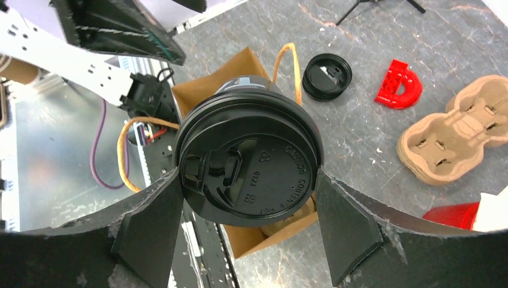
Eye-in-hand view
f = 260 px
**What's the black lid at 329,73's width?
A: 8 in
B: 36 in
C: 4 in
D: 17 in**
C

**Which of these is closer to the viewer: the black lid at 329,73 or the red cup?
A: the black lid
B: the red cup**
B

**Calculate the distance from the black lid at 329,73 to the red cup at 454,215.
A: 25 in
B: 7 in
C: 3 in
D: 13 in**
D

